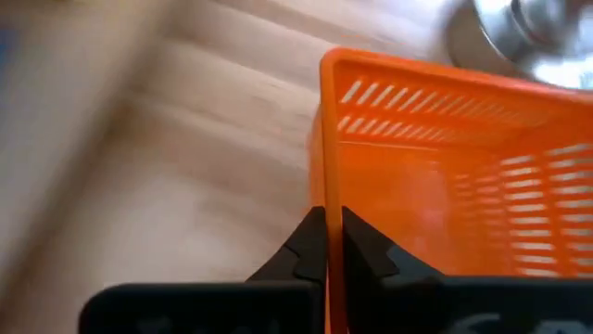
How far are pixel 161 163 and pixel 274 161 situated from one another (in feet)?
0.241

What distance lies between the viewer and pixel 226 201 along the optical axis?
0.191 m

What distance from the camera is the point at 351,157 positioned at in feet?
0.600

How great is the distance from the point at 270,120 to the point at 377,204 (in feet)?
0.295

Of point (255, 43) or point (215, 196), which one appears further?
point (255, 43)

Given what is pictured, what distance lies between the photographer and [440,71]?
0.128m

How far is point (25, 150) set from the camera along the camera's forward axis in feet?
0.504

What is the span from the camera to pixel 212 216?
189 millimetres

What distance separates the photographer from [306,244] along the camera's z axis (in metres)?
0.075

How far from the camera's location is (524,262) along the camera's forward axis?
0.189 m

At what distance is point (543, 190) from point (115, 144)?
273 mm

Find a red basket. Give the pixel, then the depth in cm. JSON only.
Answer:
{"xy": [454, 176], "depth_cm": 19.7}

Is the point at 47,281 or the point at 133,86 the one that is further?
the point at 133,86

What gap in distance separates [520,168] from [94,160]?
27.5 cm

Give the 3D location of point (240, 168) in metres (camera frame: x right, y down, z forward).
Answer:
(-0.041, 0.000, 0.197)

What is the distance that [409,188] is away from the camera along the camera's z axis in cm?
18.9

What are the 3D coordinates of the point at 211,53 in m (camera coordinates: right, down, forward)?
(-0.066, -0.083, 0.217)
